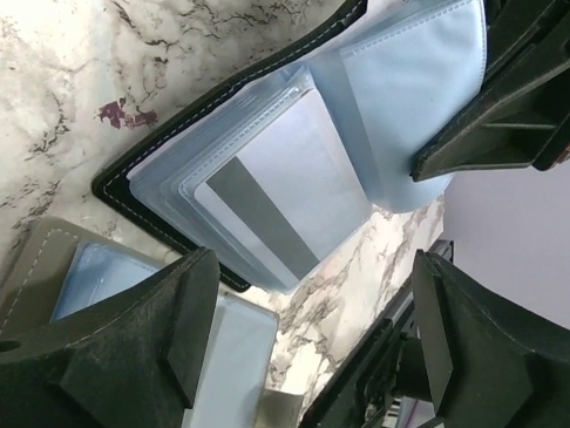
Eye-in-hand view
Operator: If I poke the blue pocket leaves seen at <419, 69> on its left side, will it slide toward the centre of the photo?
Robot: no
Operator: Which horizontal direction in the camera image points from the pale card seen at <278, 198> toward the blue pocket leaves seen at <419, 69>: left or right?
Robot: right
